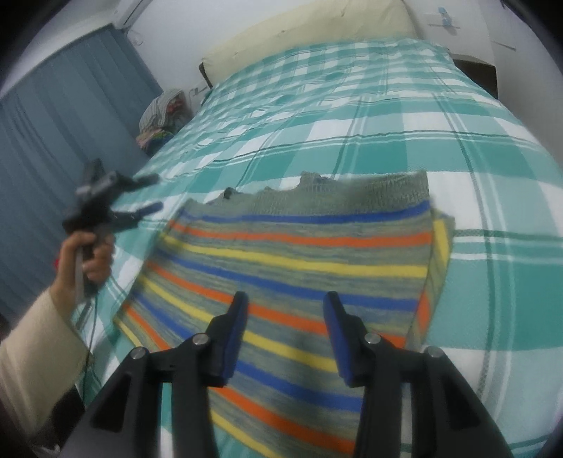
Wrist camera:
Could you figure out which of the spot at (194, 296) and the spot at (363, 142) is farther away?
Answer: the spot at (363, 142)
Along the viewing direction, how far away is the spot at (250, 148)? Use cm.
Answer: about 40.7 centimetres
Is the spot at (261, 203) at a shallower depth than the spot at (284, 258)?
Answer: nope
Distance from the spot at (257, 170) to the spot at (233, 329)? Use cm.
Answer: about 28.6 centimetres
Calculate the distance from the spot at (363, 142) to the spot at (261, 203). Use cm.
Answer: about 16.1 centimetres
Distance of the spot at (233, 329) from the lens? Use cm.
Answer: about 8.6 centimetres
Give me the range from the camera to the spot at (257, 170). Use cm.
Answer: about 32.8 centimetres
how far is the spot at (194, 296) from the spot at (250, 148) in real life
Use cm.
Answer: about 31.6 centimetres
